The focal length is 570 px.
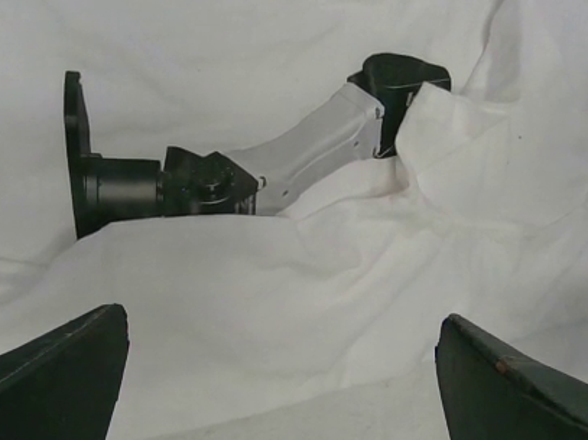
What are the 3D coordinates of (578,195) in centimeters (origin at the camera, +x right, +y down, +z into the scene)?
(22.4, -1.9, 44.4)

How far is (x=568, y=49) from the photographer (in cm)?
41.8

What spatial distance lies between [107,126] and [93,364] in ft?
0.586

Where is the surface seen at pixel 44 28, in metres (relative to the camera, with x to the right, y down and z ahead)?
(-0.113, -0.086, 0.262)

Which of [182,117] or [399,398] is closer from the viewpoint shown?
[182,117]

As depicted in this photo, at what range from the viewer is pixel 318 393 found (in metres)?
0.361

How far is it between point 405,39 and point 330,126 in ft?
0.244

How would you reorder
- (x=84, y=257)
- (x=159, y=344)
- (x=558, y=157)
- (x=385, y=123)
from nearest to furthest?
(x=84, y=257)
(x=159, y=344)
(x=385, y=123)
(x=558, y=157)

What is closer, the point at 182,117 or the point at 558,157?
the point at 182,117

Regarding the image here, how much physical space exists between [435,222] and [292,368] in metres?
0.136

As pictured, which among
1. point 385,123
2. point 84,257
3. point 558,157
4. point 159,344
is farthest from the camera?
point 558,157

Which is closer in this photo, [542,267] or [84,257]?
[84,257]

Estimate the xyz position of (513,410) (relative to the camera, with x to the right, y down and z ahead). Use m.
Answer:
(0.037, 0.032, 0.093)

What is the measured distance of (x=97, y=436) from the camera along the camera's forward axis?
127 mm

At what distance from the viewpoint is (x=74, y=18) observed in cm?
26.7

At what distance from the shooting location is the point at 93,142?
27.8cm

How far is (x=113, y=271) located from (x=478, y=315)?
10.45 inches

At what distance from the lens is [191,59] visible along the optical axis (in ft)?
0.964

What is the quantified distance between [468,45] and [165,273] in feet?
0.795

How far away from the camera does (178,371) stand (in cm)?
31.3

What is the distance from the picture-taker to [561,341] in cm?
47.5

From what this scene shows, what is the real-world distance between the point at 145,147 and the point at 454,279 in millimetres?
230

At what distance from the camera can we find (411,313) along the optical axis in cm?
38.4
